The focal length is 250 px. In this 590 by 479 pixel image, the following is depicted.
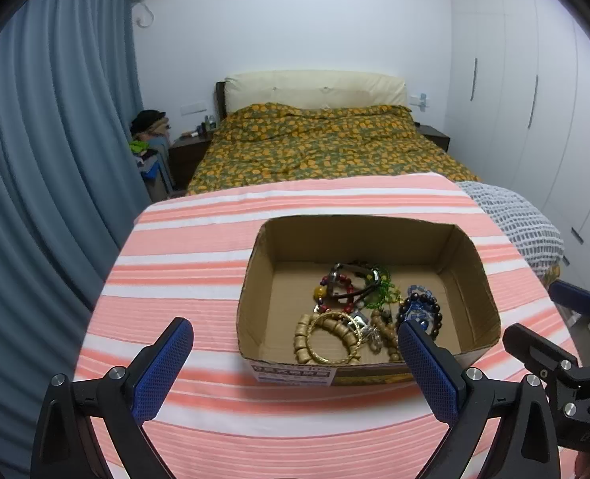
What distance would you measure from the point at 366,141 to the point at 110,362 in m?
1.883

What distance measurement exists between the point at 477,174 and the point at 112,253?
3171 millimetres

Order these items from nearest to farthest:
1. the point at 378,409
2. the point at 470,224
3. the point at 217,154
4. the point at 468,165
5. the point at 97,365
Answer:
the point at 378,409 < the point at 97,365 < the point at 470,224 < the point at 217,154 < the point at 468,165

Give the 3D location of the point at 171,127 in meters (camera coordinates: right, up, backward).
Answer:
(-1.225, 1.139, -2.050)

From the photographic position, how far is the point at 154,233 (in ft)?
1.573

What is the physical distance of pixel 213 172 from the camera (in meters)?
1.330

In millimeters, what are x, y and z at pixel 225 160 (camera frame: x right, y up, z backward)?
(-447, 515, -1497)

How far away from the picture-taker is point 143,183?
161.3cm

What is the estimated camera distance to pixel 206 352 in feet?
0.919

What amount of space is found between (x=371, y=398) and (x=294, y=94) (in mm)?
2138

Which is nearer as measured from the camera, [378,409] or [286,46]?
[378,409]

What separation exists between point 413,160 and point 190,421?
169.6 cm

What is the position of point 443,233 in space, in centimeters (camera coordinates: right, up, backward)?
(22.6, 1.2, -32.5)

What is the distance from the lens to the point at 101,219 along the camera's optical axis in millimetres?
1266

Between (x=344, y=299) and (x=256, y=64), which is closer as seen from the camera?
(x=344, y=299)

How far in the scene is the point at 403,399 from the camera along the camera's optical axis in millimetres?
223

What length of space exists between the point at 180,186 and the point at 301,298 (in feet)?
7.310

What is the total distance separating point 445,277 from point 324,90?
2011 millimetres

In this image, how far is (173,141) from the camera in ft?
6.943

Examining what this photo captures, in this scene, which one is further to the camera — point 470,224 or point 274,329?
point 470,224

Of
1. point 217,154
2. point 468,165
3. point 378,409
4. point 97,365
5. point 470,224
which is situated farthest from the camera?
point 468,165

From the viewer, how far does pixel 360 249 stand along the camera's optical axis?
14.29 inches

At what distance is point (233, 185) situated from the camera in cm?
120.3
